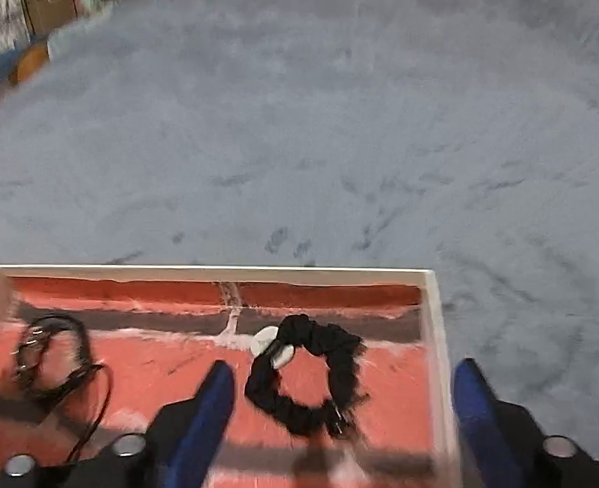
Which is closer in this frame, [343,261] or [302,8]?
[343,261]

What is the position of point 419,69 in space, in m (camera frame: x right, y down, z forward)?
(0.158, -0.241, 0.497)

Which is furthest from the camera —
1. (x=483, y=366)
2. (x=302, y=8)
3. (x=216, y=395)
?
(x=302, y=8)

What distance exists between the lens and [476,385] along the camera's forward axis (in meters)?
0.10

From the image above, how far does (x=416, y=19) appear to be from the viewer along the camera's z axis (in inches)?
26.91

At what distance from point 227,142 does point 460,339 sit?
0.954 feet

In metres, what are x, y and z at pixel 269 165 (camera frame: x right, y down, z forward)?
(-0.028, -0.071, 0.362)

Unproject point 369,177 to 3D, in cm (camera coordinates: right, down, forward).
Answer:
(5.8, -5.7, 33.6)

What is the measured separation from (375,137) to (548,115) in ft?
0.75

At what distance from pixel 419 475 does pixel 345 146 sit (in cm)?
29.0

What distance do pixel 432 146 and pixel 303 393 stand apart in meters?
0.26

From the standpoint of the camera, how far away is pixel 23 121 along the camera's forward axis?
1.863 ft

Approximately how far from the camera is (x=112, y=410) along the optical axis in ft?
0.69

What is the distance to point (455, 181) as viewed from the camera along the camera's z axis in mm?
325

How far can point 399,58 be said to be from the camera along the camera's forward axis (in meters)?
0.53

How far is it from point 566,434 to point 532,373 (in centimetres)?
4.5

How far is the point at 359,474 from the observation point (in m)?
0.18

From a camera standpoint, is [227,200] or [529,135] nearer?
[227,200]

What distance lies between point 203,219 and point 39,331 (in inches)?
6.34

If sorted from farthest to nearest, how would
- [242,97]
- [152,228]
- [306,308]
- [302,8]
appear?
[302,8] → [242,97] → [152,228] → [306,308]

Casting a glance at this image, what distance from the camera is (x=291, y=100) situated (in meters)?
0.45

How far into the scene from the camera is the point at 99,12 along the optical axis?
4.888 feet

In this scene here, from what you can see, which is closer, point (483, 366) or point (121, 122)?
point (483, 366)
